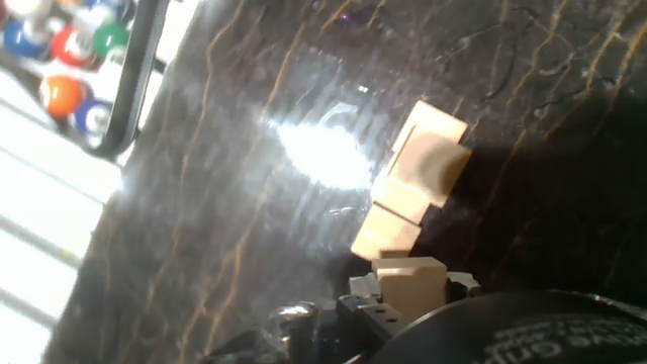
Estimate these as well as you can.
Query: Looking at this photo, what's the depth of point (448, 293)?
[1] 11 cm
[2] 33 cm
[3] 6 cm
[4] 19 cm
Result: 4
Query: How far does point (117, 293) lie from the point of view of this shot?
[1] 4 cm
[2] 30 cm
[3] 8 cm
[4] 15 cm
Result: 2
Query: From where this photo was taken, how far away is point (8, 324)?
[1] 88 cm
[2] 31 cm
[3] 52 cm
Result: 2
Query: What's the length of the vector from point (117, 293) to point (619, 25)?
[1] 35 cm
[2] 9 cm
[3] 18 cm
Result: 1
